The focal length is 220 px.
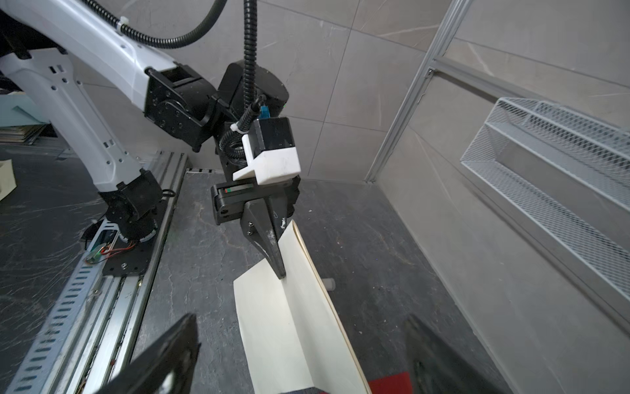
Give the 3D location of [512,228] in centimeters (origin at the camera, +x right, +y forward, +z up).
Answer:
(47.2, 49.1, -6.5)

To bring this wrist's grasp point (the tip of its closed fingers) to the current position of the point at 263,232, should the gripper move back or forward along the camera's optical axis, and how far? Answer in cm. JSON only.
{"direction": "forward", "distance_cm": 13.6}

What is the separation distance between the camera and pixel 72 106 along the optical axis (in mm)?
328

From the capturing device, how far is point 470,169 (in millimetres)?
464

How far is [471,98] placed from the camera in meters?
0.592

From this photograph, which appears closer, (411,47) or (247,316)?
(247,316)

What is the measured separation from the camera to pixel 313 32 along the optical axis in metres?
0.603

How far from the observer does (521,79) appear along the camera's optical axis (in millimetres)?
489

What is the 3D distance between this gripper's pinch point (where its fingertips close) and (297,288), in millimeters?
119

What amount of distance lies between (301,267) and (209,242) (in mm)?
396

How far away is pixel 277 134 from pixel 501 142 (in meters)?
0.553

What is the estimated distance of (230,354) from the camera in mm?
381

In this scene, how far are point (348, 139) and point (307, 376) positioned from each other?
0.746 metres

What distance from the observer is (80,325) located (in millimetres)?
360

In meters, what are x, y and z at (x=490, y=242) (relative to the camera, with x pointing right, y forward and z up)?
(0.457, 0.529, -0.101)

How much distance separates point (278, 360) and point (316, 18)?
70.4cm

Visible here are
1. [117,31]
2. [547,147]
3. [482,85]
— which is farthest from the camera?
[482,85]

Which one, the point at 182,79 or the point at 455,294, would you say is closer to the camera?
the point at 182,79

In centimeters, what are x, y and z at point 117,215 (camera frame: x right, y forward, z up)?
(-34.0, 40.9, -3.2)

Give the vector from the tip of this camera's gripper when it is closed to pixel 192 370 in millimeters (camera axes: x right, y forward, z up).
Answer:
(-43, -5, -15)

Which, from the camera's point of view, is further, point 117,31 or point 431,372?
point 117,31

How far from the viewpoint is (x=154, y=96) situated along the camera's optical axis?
26.6 cm

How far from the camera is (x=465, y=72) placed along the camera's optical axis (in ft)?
1.908

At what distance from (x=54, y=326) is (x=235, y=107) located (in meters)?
0.439

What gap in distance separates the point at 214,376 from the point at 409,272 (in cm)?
51.2

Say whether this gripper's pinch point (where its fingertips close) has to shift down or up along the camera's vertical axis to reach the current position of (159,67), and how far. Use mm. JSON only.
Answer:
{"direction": "up", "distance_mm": 201}

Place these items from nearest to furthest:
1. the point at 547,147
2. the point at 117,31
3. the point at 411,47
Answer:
the point at 117,31
the point at 547,147
the point at 411,47
